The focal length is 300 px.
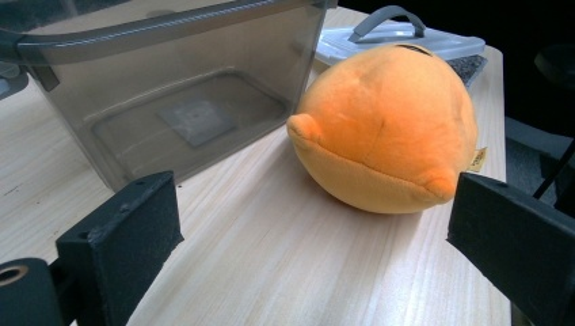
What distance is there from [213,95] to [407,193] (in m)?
0.144

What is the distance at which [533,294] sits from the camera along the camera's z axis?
6.3 cm

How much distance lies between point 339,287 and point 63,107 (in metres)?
0.190

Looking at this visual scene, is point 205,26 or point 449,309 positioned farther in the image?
point 449,309

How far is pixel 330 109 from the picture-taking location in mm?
185

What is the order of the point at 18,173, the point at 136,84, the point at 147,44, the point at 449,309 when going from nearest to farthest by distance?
the point at 147,44 → the point at 136,84 → the point at 449,309 → the point at 18,173

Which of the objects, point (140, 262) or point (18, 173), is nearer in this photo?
point (140, 262)

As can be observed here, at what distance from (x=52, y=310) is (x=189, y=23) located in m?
0.142

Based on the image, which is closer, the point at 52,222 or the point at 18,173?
the point at 52,222

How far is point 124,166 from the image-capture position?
19.7 cm

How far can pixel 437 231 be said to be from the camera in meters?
0.227

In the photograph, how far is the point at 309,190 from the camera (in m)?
0.245

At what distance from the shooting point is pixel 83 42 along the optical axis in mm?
125

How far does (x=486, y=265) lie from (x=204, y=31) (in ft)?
0.528

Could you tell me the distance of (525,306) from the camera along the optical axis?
2.58 inches

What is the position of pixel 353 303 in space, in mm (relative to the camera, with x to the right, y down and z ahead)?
(41, 88, 184)

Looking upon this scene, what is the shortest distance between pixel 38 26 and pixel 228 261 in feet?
0.756

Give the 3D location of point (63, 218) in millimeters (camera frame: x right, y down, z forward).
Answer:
(-160, 39, 208)

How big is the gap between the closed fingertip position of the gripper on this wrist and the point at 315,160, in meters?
0.080

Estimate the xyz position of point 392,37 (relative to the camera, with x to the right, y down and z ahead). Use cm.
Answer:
(14.9, -17.9, 41.7)

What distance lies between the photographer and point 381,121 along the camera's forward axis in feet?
0.559

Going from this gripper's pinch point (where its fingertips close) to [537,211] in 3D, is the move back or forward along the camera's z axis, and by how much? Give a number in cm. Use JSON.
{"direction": "back", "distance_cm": 5.1}

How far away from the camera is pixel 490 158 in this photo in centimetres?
29.2

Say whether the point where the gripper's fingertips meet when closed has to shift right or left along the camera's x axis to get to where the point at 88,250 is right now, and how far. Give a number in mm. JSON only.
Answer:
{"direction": "left", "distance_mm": 48}

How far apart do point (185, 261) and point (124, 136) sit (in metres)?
0.089

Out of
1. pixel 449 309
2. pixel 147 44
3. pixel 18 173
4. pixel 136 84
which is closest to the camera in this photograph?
pixel 147 44

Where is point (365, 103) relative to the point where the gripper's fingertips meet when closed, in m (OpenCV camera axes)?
(0.037, -0.043, 0.063)
